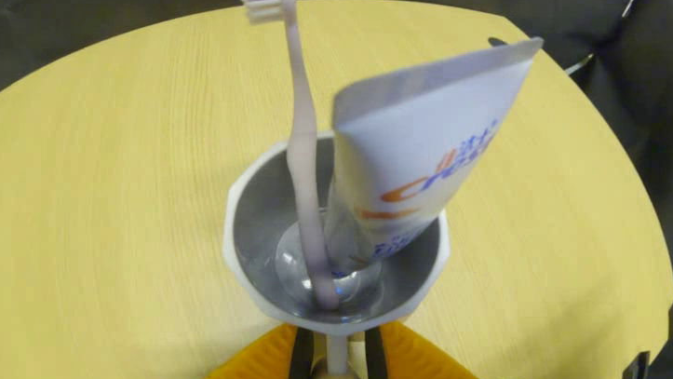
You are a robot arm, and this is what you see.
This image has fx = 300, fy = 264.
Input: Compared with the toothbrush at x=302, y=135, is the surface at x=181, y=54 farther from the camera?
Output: Yes.
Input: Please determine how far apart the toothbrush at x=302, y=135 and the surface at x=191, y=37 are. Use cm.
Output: approx 35.6 cm
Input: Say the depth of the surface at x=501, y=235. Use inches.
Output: Roughly 9.3 in.
